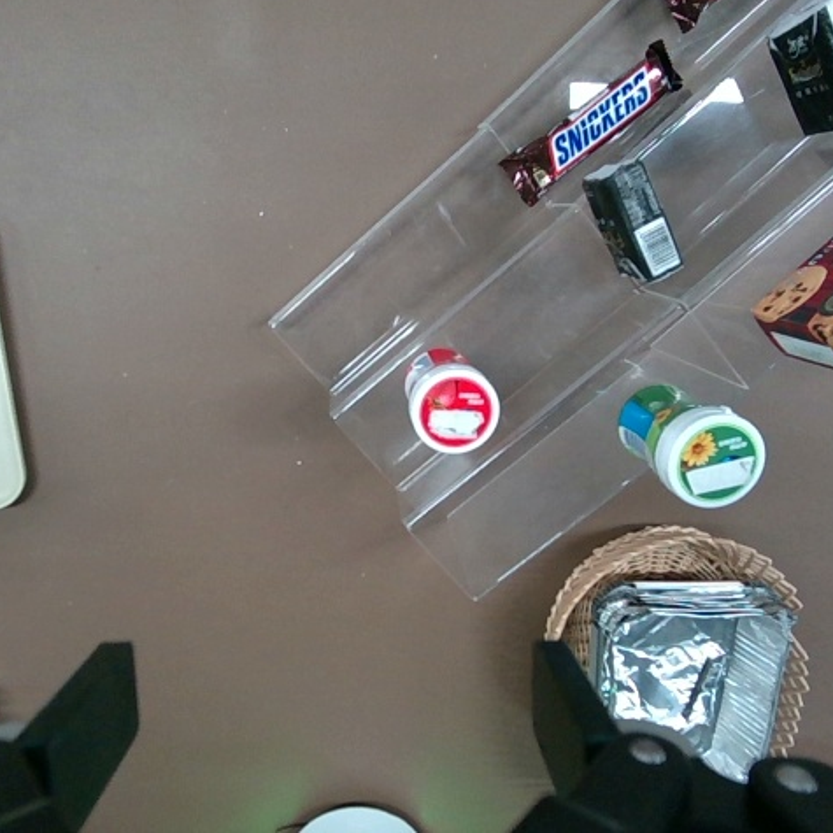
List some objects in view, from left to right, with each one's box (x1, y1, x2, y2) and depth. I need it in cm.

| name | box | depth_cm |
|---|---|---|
| white round lid | [409, 363, 500, 454] | 38.5 |
| chocolate bar | [500, 40, 682, 205] | 46.1 |
| wicker basket | [545, 526, 808, 756] | 62.2 |
| chocolate bar | [582, 161, 682, 281] | 41.2 |
| silver foil package | [591, 582, 796, 782] | 60.1 |
| white round lid | [654, 407, 766, 509] | 35.7 |

